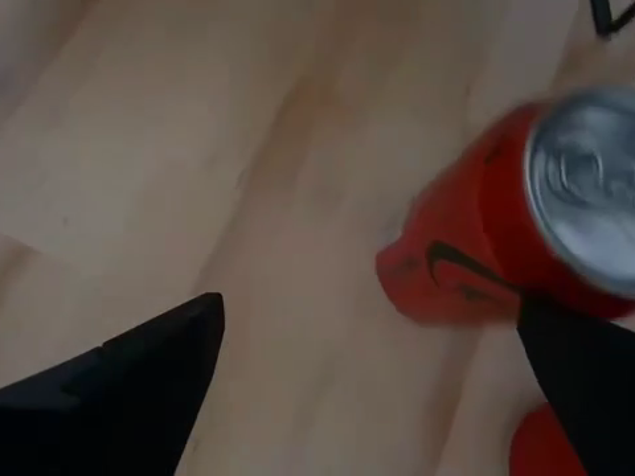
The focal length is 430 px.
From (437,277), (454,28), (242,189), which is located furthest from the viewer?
(454,28)

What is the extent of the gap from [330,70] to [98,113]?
0.119 m

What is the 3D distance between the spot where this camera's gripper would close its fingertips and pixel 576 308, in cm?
4.8

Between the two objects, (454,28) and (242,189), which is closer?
(242,189)

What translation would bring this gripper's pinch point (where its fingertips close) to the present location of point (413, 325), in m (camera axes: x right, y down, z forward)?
(0.032, 0.023, 0.100)

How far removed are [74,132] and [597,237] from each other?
0.219m

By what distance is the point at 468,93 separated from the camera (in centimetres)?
24.2

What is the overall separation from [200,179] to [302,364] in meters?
0.101

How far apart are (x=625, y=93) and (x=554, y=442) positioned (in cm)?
13.6

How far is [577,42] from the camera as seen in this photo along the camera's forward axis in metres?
0.261

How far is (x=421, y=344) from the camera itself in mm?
208

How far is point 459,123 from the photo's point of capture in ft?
0.778

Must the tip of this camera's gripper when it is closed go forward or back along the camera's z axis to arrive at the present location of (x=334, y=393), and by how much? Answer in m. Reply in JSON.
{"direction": "forward", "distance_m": 0.089}

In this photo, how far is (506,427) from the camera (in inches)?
8.02

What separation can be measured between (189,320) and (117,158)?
15.0 cm

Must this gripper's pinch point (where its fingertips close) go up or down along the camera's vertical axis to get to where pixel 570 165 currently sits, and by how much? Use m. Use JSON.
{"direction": "up", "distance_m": 0.037}

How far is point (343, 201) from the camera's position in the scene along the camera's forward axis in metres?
0.219

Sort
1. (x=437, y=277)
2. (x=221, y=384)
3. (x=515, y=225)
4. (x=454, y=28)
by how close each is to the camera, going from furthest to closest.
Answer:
(x=454, y=28) → (x=221, y=384) → (x=437, y=277) → (x=515, y=225)

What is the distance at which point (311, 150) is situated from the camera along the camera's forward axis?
0.222m

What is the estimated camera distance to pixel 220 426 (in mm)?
189

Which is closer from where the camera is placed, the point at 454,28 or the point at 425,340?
the point at 425,340

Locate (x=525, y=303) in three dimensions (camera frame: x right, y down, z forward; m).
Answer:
(0.052, 0.016, 0.104)

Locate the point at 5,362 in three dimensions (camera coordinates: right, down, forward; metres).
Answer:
(-0.131, 0.053, 0.184)

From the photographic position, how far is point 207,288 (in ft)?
0.660

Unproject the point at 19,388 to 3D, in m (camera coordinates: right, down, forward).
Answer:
(-0.042, 0.021, 0.062)

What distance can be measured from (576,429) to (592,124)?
0.230ft

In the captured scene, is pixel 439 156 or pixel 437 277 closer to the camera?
pixel 437 277
